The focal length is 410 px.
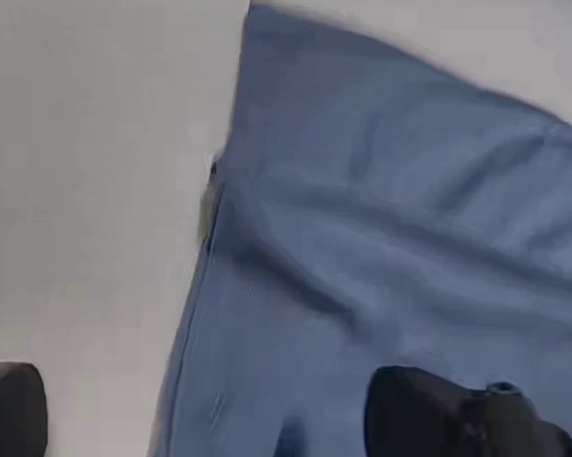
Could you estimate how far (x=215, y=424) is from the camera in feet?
0.484

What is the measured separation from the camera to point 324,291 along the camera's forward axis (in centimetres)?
18.5

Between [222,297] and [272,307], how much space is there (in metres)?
0.022

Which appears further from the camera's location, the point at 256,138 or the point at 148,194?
the point at 256,138

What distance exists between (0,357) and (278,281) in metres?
0.125

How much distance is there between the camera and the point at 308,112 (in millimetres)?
247

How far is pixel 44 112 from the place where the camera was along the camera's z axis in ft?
0.636

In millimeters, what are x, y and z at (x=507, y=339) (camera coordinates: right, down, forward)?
(123, 62, 202)

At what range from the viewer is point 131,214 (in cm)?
18.1

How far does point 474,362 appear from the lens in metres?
0.190

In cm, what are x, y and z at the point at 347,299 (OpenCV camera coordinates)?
(2.9, 3.3, 18.6)

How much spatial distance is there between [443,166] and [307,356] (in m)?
0.149

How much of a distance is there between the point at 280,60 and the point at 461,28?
26.2 centimetres

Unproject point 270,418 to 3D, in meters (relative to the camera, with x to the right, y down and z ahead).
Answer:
(-0.004, 0.077, 0.155)

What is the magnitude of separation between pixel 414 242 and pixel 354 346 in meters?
0.065

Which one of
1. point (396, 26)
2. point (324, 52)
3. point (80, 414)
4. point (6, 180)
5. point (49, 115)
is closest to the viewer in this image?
point (80, 414)

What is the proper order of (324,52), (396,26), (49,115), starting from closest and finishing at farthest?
(49,115), (324,52), (396,26)

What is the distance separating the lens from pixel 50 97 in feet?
0.655

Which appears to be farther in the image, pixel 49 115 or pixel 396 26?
pixel 396 26

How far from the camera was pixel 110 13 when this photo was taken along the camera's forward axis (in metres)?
0.252

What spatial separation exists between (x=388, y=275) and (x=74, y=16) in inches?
10.70

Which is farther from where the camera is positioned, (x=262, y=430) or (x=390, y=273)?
(x=390, y=273)

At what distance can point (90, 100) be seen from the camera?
0.207m
